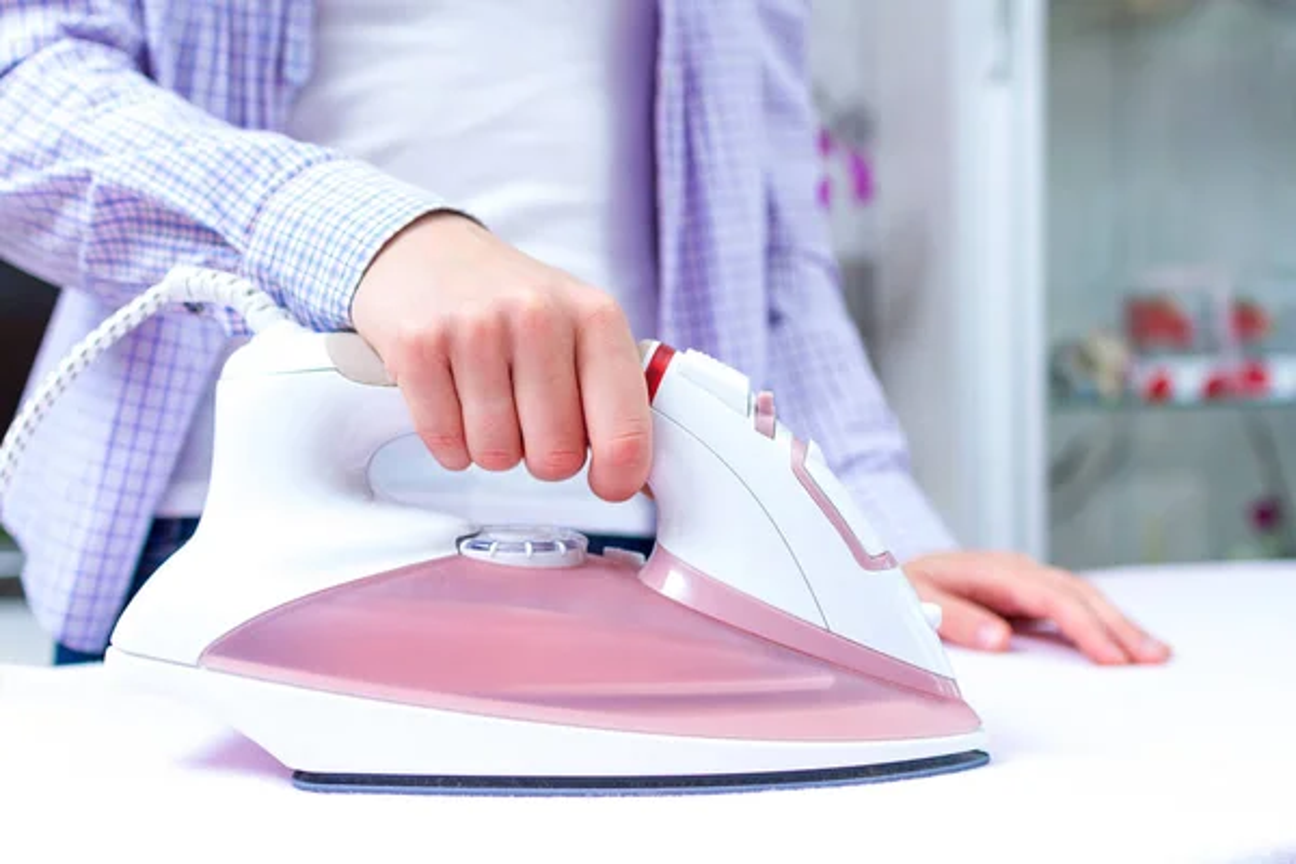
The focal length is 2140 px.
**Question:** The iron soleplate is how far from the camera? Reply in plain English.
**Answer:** In camera coordinates, the iron soleplate has a depth of 686 mm.

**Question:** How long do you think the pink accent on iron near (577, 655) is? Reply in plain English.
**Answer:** Physically, the pink accent on iron near (577, 655) is about 250 mm in length.

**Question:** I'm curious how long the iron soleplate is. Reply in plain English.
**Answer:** Along its longest axis, the iron soleplate measures 219 mm.

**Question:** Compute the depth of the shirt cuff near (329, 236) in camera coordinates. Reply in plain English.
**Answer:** The distance between the lens and the shirt cuff near (329, 236) is 736 mm.

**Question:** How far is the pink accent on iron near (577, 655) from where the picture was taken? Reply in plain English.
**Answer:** Seen from the camera, the pink accent on iron near (577, 655) lies at a depth of 695 mm.

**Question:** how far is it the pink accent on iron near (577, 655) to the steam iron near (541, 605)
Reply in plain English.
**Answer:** Going straight from the pink accent on iron near (577, 655) to the steam iron near (541, 605) covers 21 mm.

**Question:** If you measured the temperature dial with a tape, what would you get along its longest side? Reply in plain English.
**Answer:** At its longest, the temperature dial measures roughly 44 mm.

